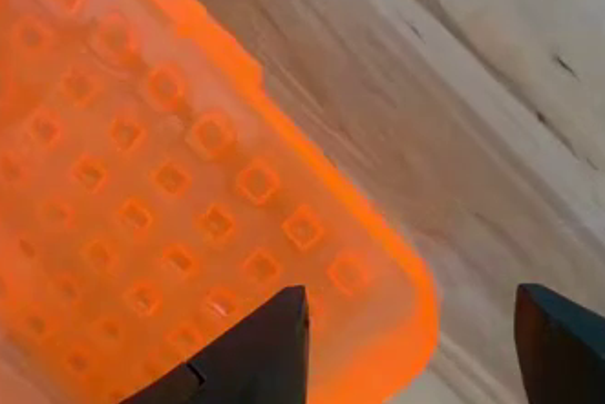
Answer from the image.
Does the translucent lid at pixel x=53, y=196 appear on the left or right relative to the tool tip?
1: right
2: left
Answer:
2: left
